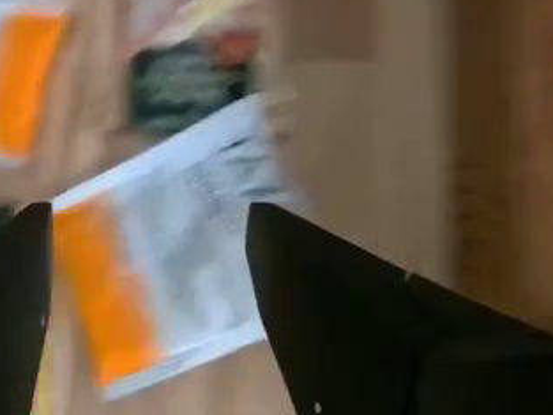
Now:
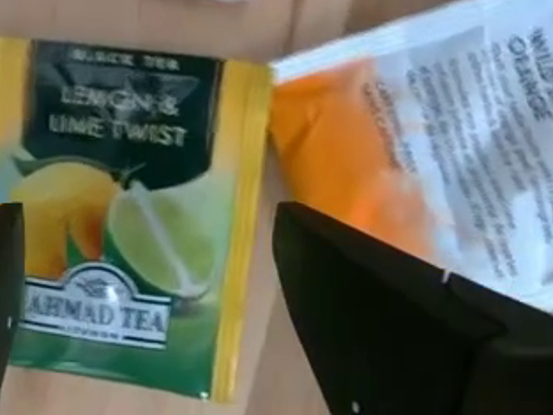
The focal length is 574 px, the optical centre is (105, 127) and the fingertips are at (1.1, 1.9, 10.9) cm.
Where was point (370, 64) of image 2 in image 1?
[106, 194]
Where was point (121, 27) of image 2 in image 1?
out of view
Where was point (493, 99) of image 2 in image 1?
[181, 208]
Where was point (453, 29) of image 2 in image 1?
[152, 165]
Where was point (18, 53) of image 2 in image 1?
out of view
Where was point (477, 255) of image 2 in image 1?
[178, 317]
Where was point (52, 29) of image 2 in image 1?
out of view
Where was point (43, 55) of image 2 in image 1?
out of view
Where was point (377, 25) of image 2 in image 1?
[110, 168]
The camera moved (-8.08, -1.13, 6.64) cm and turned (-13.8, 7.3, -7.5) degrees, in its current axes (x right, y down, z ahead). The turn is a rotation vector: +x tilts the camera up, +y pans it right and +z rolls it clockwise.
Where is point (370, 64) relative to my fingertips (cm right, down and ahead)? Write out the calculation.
Match in image 1: (106, 194)
Lens distortion: small
With the camera's turn undone = (106, 194) rotated by (13.8, -7.3, 7.5) degrees = (33, 50)
Disparity in x = 33 − 370 = -337 px
Pixels from centre = 33 − 105 = -72 px
Depth = (focal length × move right − pixels from centre × move ahead) / disparity = (574 × (-8.08) − (-72) × 6.64) / (-337) = (-4637.92 − (-478.08)) / (-337) = -4159.84 / (-337) = 12.3 cm
Right of the camera = (x − centre x) × depth / focal length = (370 − 105) × 12.3 / 574 = 5.7 cm
Down from the camera = (y − centre y) × depth / focal length = (64 − 127) × 12.3 / 574 = -1.4 cm
From the fingertips = (right, down, depth) − fingertips = (5.7, -1.4, 12.3) − (1.1, 1.9, 10.9) = (4.6, -3.3, 1.4) cm
Would closing now pinch that exact spot? no
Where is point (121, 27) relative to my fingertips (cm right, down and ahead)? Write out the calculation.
Match in image 1: out of view, so can't triangulate
Estimated depth ≈ 13.0 cm
Right of the camera = (x − centre x) × depth / focal length = (121 − 105) × 13.0 / 574 = 0.4 cm
Down from the camera = (y − centre y) × depth / focal length = (27 − 127) × 13.0 / 574 = -2.3 cm
From the fingertips = (right, down, depth) − fingertips = (0.4, -2.3, 13.0) − (1.1, 1.9, 10.9) = (-0.7, -4.2, 2.1) cm
Would closing now pinch that exact spot? no
